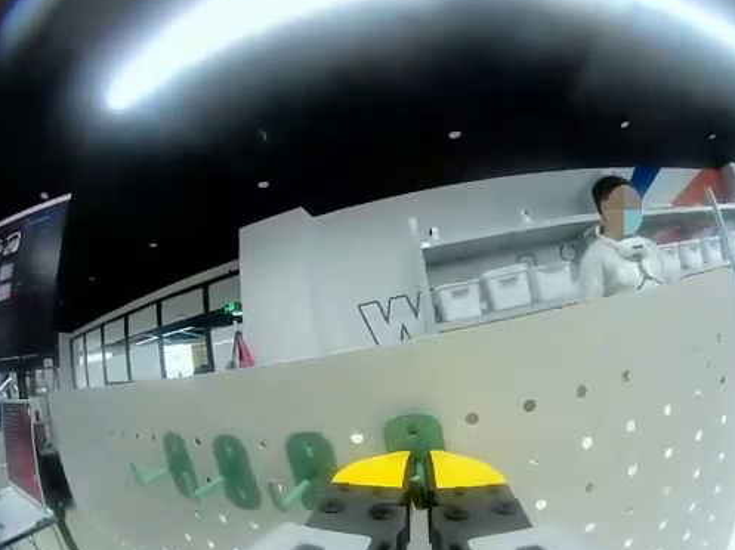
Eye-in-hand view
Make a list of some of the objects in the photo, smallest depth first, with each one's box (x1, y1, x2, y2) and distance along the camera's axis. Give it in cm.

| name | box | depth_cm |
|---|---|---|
| green hook | [266, 479, 314, 513] | 12.7 |
| white storage bin | [531, 263, 575, 302] | 198.8 |
| white storage bin | [481, 265, 531, 310] | 199.6 |
| white storage bin | [433, 279, 482, 321] | 203.1 |

